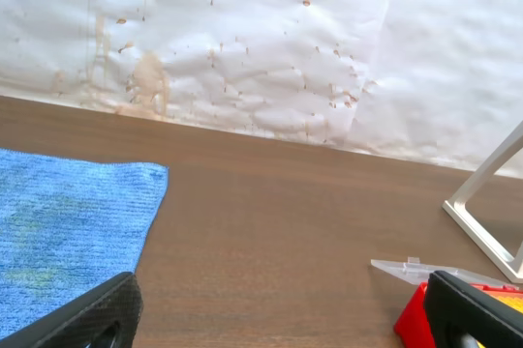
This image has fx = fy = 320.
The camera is 25 cm above the work surface.
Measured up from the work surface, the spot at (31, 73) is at 5 cm.
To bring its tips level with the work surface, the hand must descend 17 cm.
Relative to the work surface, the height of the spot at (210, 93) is 7 cm.
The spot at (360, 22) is 24 cm above the work surface.
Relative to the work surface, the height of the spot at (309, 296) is 0 cm.
